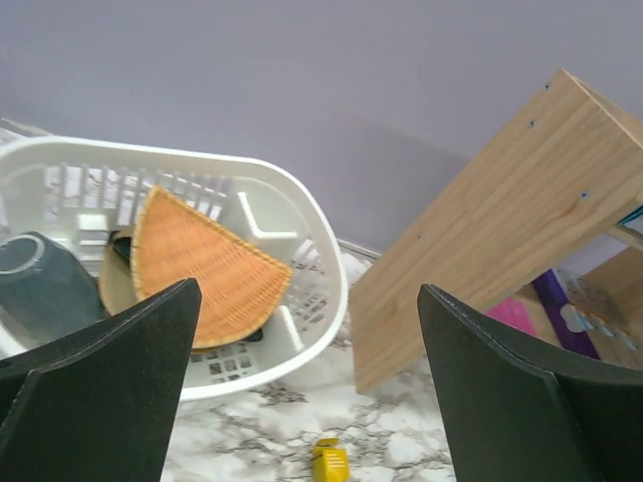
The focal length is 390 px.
How far is it from the spot at pixel (296, 122) over to the spot at pixel (351, 349) in cm? Reply in plain English. Answer: It comes to 39.3 cm.
The spot at pixel (296, 122) is further than the spot at pixel (532, 234) by how much in cm? Reply in plain English. Answer: Roughly 24.4 cm.
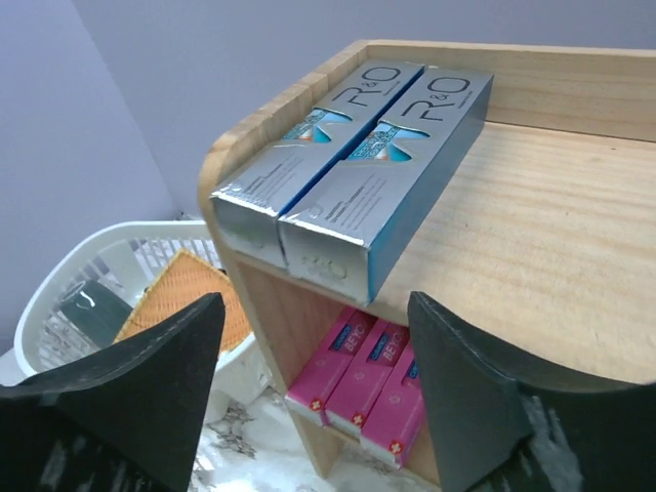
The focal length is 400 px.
How far is it from the spot at pixel (271, 212) over to the spot at pixel (472, 316) in cm? Reply in plain English. Answer: It comes to 10.4 cm.
The spot at pixel (285, 76) is further than the spot at pixel (271, 212) by how much in cm? Reply in plain English. Answer: Roughly 39.5 cm.
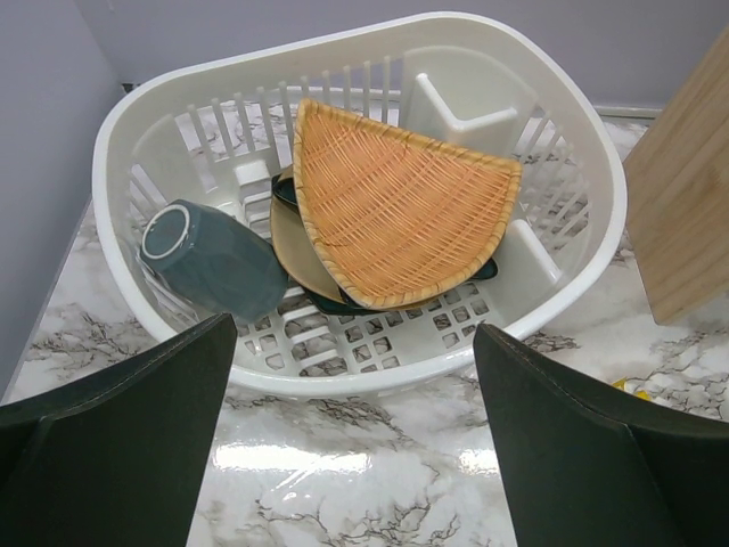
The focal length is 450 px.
How far is it from the spot at pixel (65, 263) over to the spot at pixel (510, 342) in cm? Reply in plain English. Answer: It comes to 51.7 cm.
The spot at pixel (631, 131) is further than the spot at pixel (510, 342) by how much in cm? Reply in plain English. Answer: Roughly 47.8 cm.
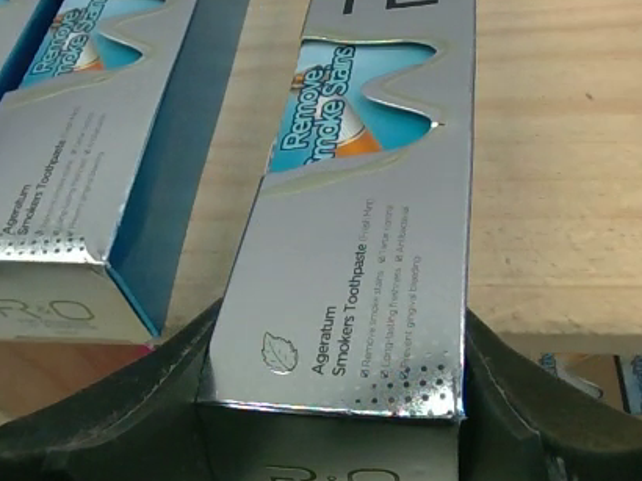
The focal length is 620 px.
How far is it from the spot at pixel (541, 405) over to the spot at pixel (119, 287) in cm? Reply in plain English. Answer: It comes to 9.9 cm.
